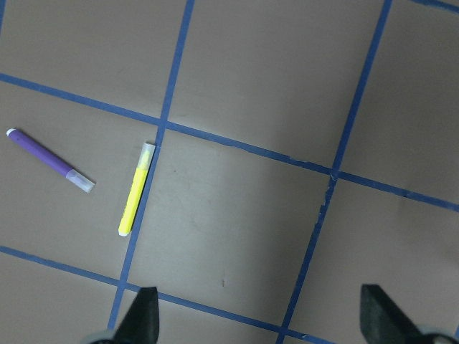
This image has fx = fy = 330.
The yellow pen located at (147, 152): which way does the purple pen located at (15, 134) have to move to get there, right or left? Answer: right
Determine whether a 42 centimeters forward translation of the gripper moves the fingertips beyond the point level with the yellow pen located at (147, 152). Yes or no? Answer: yes
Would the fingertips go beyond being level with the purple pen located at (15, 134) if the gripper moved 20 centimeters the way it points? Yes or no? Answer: no
